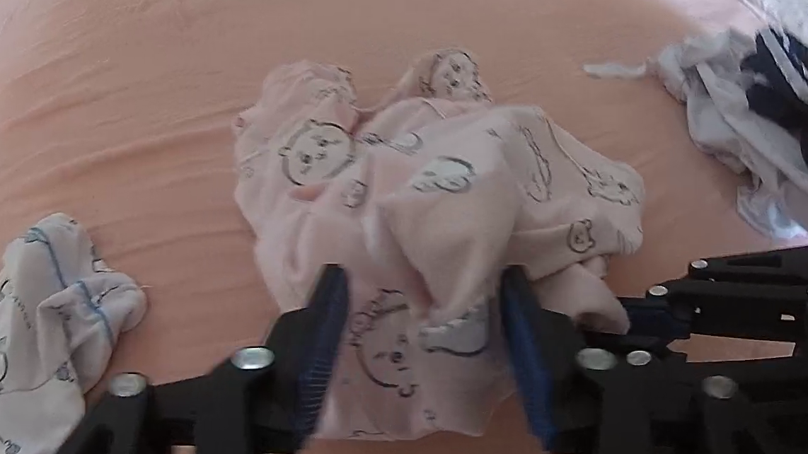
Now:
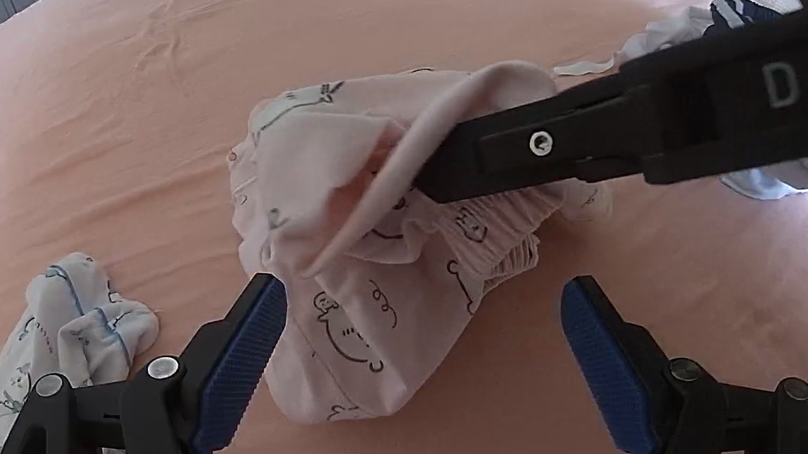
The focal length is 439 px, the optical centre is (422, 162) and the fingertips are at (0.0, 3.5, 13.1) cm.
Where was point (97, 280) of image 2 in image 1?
[80, 246]
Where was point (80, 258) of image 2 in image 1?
[63, 220]
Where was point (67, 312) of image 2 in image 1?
[47, 282]
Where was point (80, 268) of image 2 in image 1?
[62, 232]
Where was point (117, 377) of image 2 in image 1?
[99, 358]
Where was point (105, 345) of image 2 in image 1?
[88, 324]
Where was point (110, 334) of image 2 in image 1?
[93, 312]
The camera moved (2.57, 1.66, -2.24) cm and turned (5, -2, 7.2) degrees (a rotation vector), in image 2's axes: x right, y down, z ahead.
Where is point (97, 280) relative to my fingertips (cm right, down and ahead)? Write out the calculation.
Same point in image 1: (80, 246)
Lens distortion: noticeable, but triangulation still works here
With the camera's turn undone = (80, 246) rotated by (-5, 2, -7.2) degrees = (111, 325)
Disparity in y = 325 - 280 = 45 px
Pixels from centre = 325 - 162 = 163 px
Depth = (focal length * move down - pixels from centre * move ahead) / disparity = (439 * 1.66 - 163 * (-2.24)) / 45 = (728.74 - (-365.12)) / 45 = 1093.86 / 45 = 24.3 cm
Right of the camera ≈ -23.4 cm
Down from the camera ≈ 8.5 cm
From the fingertips = (right, down, depth) - fingertips = (-23.4, 8.5, 24.3) - (0.0, 3.5, 13.1) = (-23.4, 5.0, 11.2) cm
Between the fingers? no
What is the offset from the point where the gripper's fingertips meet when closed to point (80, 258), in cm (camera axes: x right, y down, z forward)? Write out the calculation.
Same point in image 1: (63, 220)
Lens distortion: noticeable, but triangulation still works here
With the camera's turn undone = (63, 220) rotated by (-5, 2, -7.2) degrees = (93, 301)
Disparity in y = 301 - 258 = 43 px
Pixels from centre = 301 - 162 = 139 px
Depth = (focal length * move down - pixels from centre * move ahead) / disparity = (439 * 1.66 - 139 * (-2.24)) / 43 = (728.74 - (-311.36)) / 43 = 1040.1 / 43 = 24.2 cm
Right of the camera ≈ -25.0 cm
Down from the camera ≈ 7.0 cm
From the fingertips = (right, down, depth) - fingertips = (-25.0, 7.0, 24.2) - (0.0, 3.5, 13.1) = (-25.0, 3.5, 11.1) cm
Between the fingers? no
